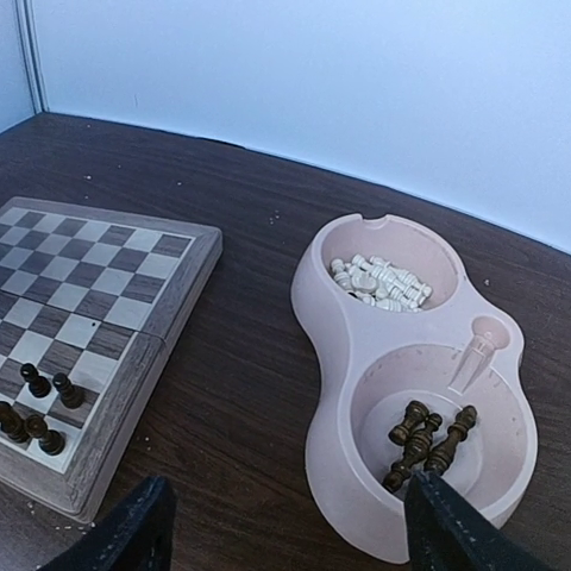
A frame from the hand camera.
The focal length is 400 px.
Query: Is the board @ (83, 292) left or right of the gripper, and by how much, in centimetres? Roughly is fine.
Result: Left: 17 centimetres
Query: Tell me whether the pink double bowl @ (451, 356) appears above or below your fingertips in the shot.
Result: Above
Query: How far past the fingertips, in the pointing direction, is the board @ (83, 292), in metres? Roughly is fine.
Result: 0.22 metres
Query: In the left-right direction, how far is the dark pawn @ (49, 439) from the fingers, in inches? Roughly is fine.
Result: Left: 6 inches
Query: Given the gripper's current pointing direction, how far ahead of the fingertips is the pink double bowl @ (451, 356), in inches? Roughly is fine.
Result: 6 inches
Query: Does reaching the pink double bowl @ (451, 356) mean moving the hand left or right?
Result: Right
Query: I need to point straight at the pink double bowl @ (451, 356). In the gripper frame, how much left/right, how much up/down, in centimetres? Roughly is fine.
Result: Right: 12 centimetres and down: 7 centimetres
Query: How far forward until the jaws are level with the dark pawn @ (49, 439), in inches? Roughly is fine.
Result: 4 inches
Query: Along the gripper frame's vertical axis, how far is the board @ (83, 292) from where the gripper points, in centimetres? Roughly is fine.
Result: Down: 5 centimetres
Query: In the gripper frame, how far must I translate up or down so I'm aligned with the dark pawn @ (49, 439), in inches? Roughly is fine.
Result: Down: 3 inches
